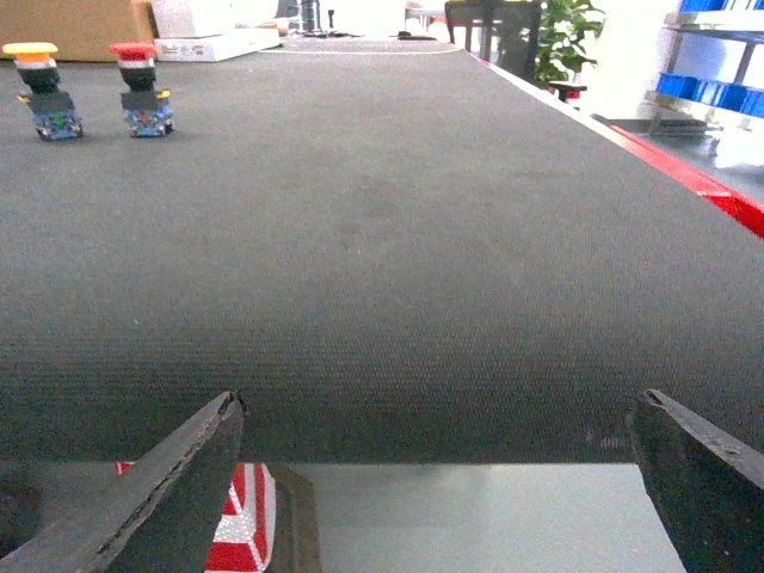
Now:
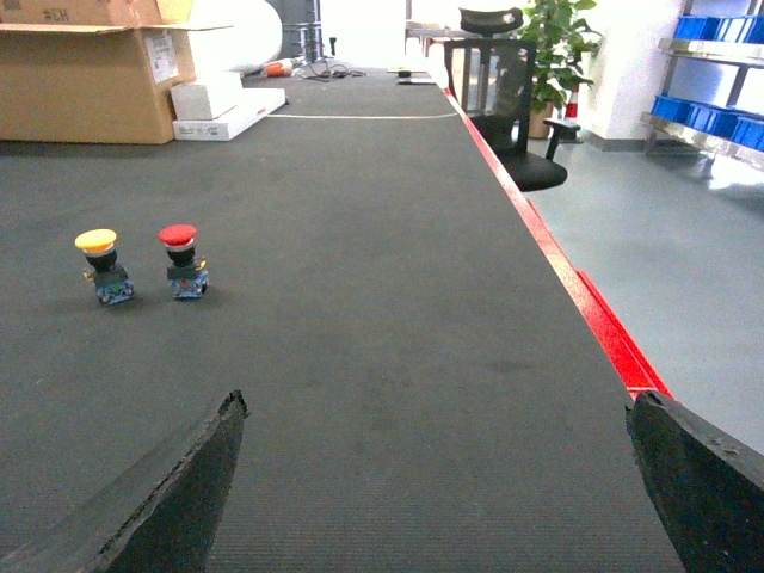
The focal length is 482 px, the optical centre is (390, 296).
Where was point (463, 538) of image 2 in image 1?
[497, 300]
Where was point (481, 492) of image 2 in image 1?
[517, 261]
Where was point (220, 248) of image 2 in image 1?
[193, 110]
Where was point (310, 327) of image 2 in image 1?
[294, 153]
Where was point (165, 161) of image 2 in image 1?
hidden
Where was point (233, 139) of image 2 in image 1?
[220, 61]
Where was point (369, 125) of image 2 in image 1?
[367, 56]
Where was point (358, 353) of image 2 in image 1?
[351, 168]
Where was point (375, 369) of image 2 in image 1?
[372, 177]
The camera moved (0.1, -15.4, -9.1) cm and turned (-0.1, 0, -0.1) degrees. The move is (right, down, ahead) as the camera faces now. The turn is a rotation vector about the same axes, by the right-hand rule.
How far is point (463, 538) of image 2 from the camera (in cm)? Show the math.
Same point in image 1: (497, 300)
Lens distortion: small
Corrected for the turn = (497, 300) rotated by (0.1, 0, 0.1) degrees = (497, 299)
Disparity in y = 299 − 538 = -239 px
Pixels from centre = 299 − 296 = 3 px
Depth = (focal length × move down − pixels from centre × move ahead) ÷ disparity = (482 × (-15.4) − 3 × (-9.1)) ÷ (-239) = (-7422.8 − (-27.3)) ÷ (-239) = -7395.5 ÷ (-239) = 30.9 cm
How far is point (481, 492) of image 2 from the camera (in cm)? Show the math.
Same point in image 1: (517, 261)
Lens distortion: small
Corrected for the turn = (517, 261) rotated by (0.1, 0, 0.1) degrees = (517, 260)
Disparity in y = 260 − 492 = -232 px
Pixels from centre = 260 − 296 = -36 px
Depth = (focal length × move down − pixels from centre × move ahead) ÷ disparity = (482 × (-15.4) − (-36) × (-9.1)) ÷ (-232) = (-7422.8 − 327.6) ÷ (-232) = -7750.4 ÷ (-232) = 33.4 cm
